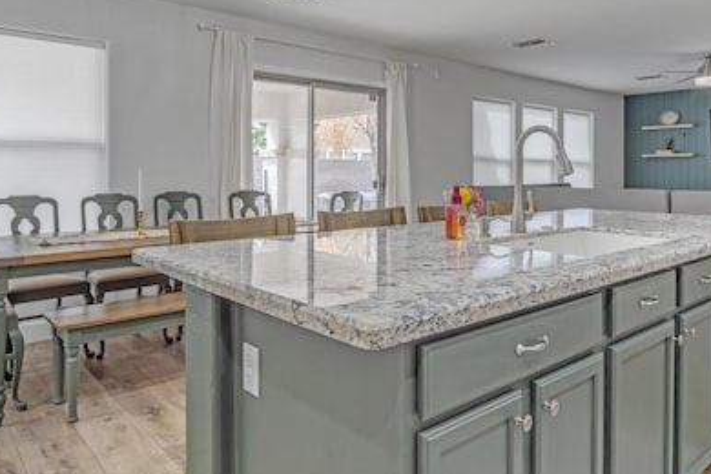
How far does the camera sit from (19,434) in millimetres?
2697

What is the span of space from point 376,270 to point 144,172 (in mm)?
3398

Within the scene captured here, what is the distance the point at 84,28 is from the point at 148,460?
10.1 feet

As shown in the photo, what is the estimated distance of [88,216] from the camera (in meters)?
4.22

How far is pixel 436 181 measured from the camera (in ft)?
21.4

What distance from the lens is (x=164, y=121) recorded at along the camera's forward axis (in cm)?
445

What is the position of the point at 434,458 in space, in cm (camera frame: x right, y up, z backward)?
(15, -42, -112)

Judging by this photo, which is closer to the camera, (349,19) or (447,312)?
(447,312)

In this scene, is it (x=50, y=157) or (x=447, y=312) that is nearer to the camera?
(x=447, y=312)

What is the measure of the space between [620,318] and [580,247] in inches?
33.7

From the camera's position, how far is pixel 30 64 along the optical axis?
154 inches

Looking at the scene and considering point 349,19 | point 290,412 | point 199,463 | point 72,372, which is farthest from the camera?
point 349,19

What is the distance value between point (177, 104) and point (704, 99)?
810cm

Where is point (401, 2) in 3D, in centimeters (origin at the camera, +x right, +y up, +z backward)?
(37, 186, -426)

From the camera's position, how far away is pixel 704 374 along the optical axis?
80.6 inches

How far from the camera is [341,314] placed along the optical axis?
3.48 ft

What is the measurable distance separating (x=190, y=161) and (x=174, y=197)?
1.41 ft

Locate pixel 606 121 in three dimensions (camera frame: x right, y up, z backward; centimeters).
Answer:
(423, 196, -909)

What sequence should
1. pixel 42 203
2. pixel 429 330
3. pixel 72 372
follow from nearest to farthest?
pixel 429 330
pixel 72 372
pixel 42 203

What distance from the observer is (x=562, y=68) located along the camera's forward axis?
6.87 metres

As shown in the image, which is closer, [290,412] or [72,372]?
[290,412]

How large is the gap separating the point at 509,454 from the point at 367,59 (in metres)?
4.98

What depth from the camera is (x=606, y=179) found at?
9.18 m
